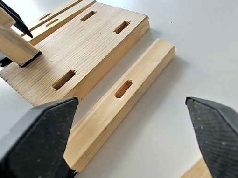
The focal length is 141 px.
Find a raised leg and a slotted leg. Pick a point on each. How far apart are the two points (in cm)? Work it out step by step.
Raised leg: at (9, 38), depth ~ 19.6 cm
Slotted leg: at (130, 83), depth ~ 18.8 cm
Gap across the image ~ 18.0 cm
Depth gap = 19.6 - 18.8 = 0.8 cm
Straight-line distance = sqrt(gap across the image**2 + depth gap**2) = sqrt(18.0**2 + 0.8**2) = 18.0 cm
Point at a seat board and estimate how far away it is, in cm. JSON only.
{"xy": [83, 47], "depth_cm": 22.4}
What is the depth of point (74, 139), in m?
0.152
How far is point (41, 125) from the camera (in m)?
0.063
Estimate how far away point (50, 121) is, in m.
0.069
